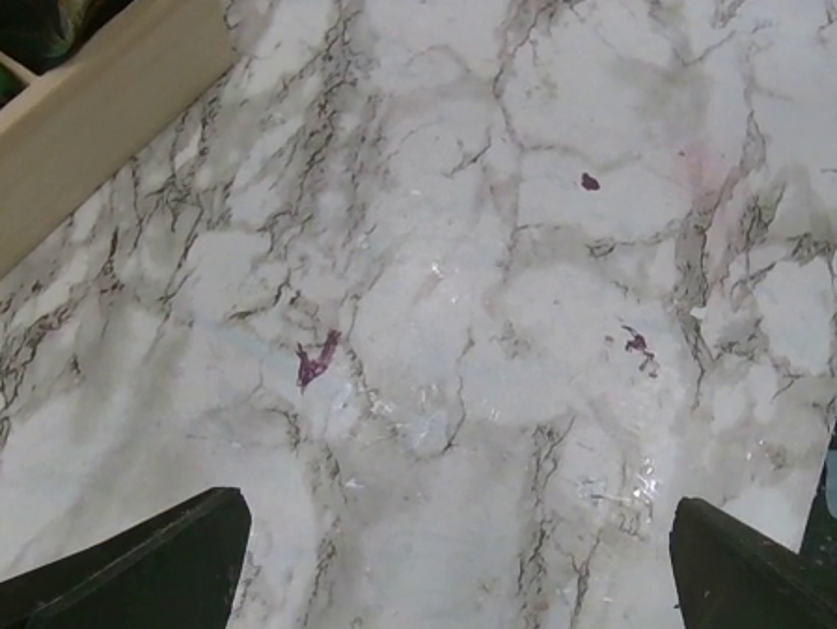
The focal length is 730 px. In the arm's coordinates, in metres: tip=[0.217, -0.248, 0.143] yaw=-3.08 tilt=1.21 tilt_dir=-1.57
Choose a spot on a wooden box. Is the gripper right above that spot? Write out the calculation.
Wooden box: at (27, 168)
Spot straight below the gripper: (418, 587)
Offset right in the picture ≈ -0.144 m
Offset up in the picture ≈ 0.138 m
Picture right, in the arm's axes = (cos(yaw), sin(yaw)) = (cos(-3.08), sin(-3.08)) = (-0.998, -0.062)
Picture up, in the arm's axes = (-sin(yaw), cos(yaw)) = (0.062, -0.998)
Move = offset right · picture right + offset up · picture up = -0.144 · (-0.998, -0.062) + 0.138 · (0.062, -0.998) = (0.152, -0.129) m
Goal = tip + move = (0.217, -0.248) + (0.152, -0.129) = (0.369, -0.377) m
Length of the move = √(0.152² + (-0.129)²) = 0.199 m
Lined up (within 0.02 m)? 0.199 ≥ 0.02, so no
